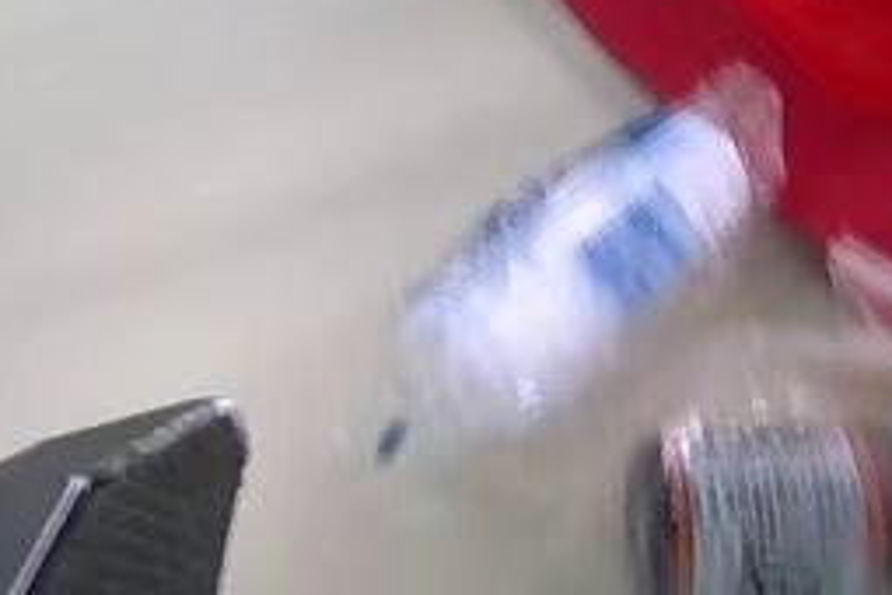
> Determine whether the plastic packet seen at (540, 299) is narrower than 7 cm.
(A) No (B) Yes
(B) Yes
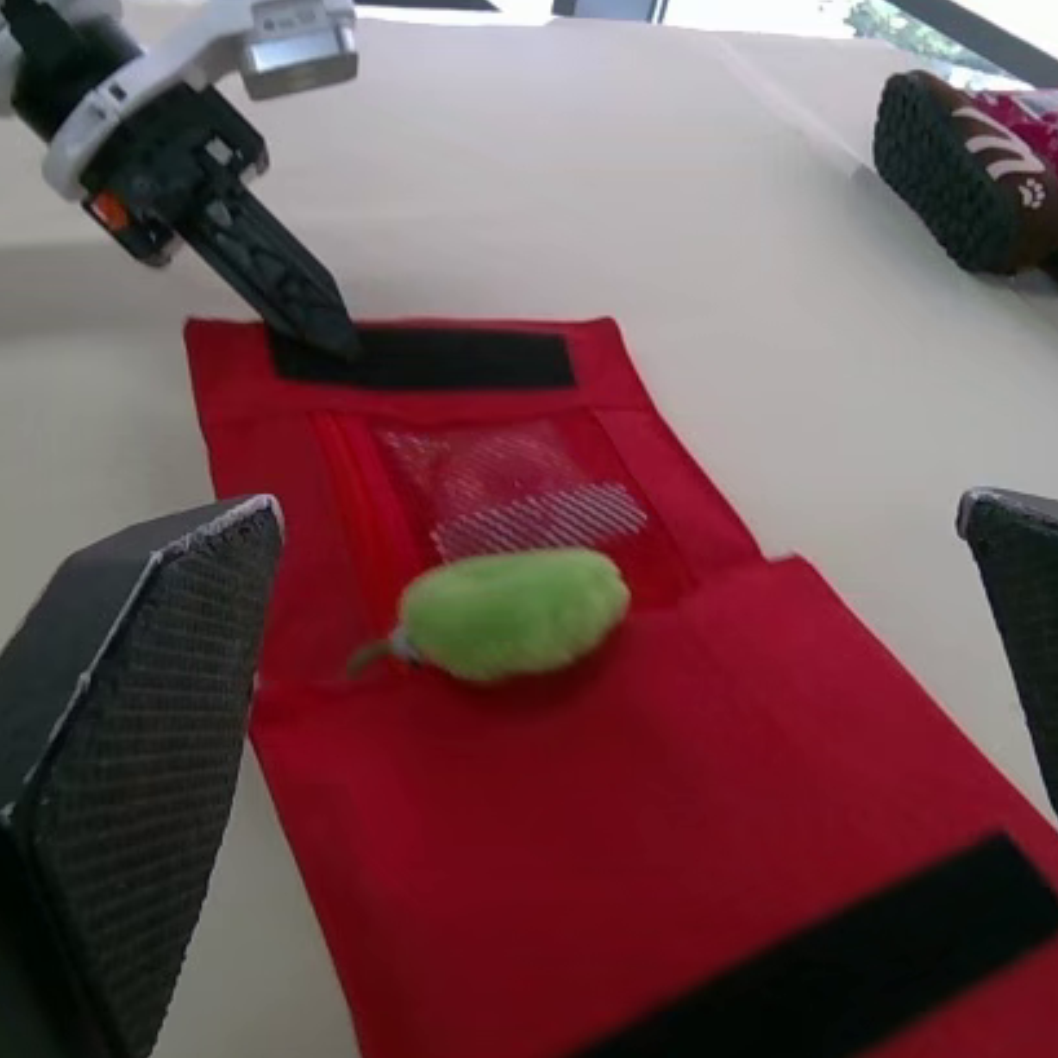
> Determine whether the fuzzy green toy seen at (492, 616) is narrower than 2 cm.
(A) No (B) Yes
(A) No
